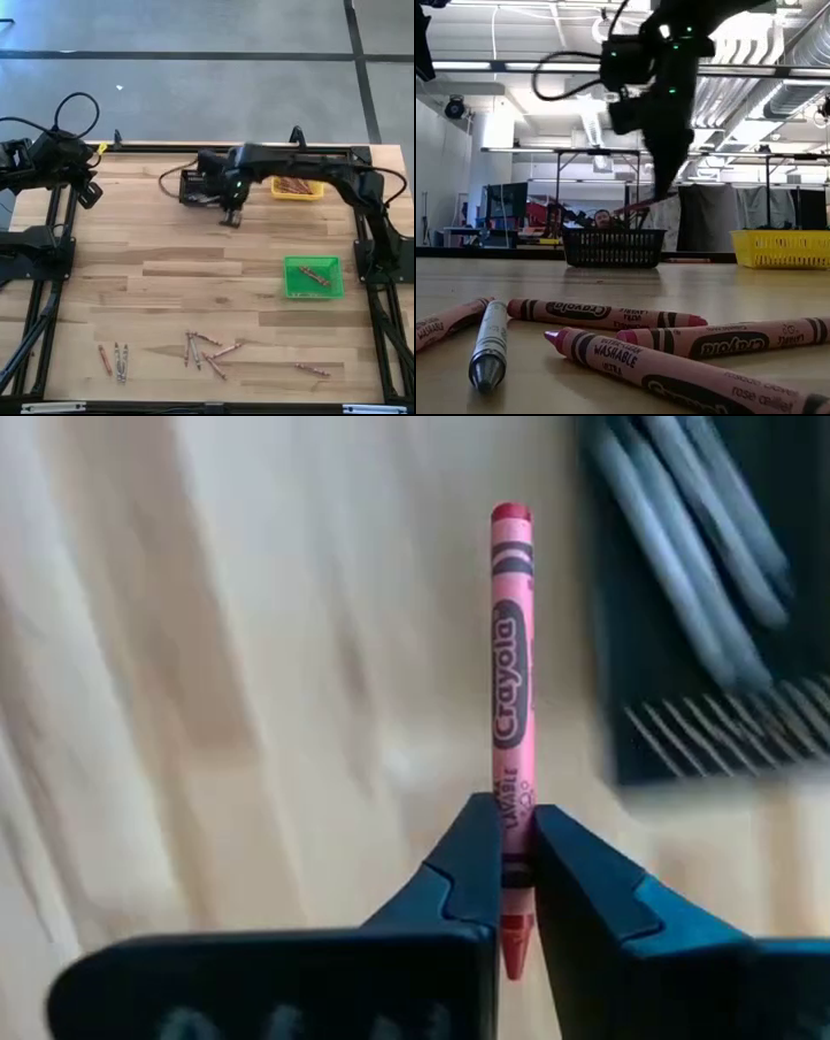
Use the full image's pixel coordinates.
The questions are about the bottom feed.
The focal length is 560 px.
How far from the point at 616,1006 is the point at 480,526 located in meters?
0.160

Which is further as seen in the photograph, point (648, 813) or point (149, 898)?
point (149, 898)

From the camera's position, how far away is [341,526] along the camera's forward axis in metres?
0.190

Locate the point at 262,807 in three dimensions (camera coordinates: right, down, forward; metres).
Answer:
(-0.055, 0.029, 0.211)

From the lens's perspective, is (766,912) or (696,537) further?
(766,912)

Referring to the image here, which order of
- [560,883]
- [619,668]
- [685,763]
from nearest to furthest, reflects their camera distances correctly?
[560,883] < [685,763] < [619,668]

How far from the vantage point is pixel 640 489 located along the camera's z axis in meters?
0.170

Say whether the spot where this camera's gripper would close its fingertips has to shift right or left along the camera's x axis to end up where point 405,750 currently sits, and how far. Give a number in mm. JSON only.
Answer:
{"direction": "left", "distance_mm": 25}

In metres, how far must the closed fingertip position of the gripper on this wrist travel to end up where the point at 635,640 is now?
0.104

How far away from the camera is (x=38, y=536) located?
20.0 centimetres

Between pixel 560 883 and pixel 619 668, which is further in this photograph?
pixel 619 668

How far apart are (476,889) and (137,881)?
0.192 m

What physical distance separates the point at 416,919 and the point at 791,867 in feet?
0.652

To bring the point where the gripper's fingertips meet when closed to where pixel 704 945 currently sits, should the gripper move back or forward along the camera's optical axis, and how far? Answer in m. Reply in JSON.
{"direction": "back", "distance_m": 0.052}

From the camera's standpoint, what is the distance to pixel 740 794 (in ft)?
0.638

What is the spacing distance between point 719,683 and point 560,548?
71mm

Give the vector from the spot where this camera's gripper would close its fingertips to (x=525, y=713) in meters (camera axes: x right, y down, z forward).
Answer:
(-0.001, -0.022, 0.000)

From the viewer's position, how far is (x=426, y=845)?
0.209 metres

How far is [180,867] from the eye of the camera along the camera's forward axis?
0.219 meters

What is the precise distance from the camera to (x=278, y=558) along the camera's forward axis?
19.4 centimetres

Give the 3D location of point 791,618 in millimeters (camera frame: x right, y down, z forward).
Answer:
(127, -37, 175)

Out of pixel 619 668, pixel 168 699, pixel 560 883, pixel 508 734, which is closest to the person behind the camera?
pixel 560 883

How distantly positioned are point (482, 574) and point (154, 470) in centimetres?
11.2

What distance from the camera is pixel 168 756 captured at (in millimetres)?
211

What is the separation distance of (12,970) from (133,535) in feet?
0.566

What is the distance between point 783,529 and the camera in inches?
6.76

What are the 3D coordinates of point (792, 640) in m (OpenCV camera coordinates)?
(0.128, -0.030, 0.177)
